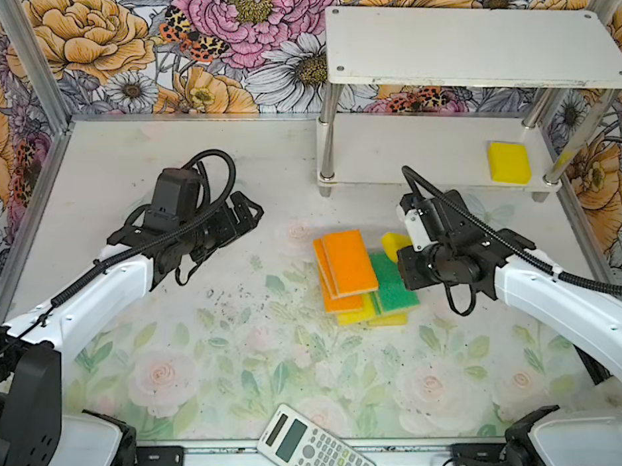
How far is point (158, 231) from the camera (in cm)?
68.5
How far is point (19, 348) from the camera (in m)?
0.46
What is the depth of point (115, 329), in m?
0.90
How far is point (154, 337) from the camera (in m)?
0.89
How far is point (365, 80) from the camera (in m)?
0.82
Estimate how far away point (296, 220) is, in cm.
105.7
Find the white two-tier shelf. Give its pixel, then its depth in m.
(363, 149), 1.082 m
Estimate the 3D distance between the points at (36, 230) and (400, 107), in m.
0.89
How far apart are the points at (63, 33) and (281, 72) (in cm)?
49.0
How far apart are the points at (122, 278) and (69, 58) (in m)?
0.77
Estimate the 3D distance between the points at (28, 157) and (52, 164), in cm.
9.2
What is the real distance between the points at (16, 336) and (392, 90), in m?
0.99
